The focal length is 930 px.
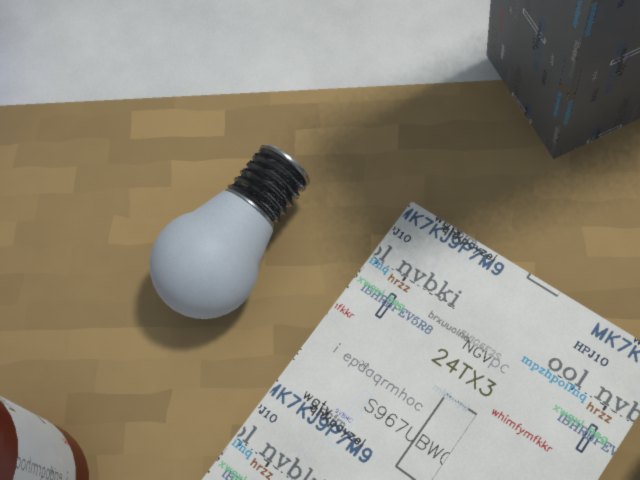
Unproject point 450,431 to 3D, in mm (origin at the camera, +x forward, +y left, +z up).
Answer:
(345, -48, -71)

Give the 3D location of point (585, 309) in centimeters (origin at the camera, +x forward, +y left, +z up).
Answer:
(35.6, -10.1, -2.7)

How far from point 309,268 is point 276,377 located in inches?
1.87

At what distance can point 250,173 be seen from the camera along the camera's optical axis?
372 millimetres

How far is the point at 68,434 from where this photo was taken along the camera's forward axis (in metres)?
0.369

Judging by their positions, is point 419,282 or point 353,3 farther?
point 353,3

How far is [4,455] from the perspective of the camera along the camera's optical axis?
0.963 feet

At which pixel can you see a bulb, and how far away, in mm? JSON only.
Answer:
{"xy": [225, 238], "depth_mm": 354}

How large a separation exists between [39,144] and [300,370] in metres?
0.167

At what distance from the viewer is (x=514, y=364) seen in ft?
1.152

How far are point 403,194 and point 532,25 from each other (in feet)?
0.290

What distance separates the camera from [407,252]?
0.374 meters

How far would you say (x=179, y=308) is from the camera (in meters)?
0.359

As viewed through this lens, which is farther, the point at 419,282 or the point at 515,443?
the point at 419,282

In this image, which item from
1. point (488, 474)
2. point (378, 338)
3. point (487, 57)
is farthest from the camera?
point (487, 57)

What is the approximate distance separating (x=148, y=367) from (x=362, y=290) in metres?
0.093

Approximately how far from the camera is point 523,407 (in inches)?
13.57

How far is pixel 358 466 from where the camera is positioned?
0.344 m
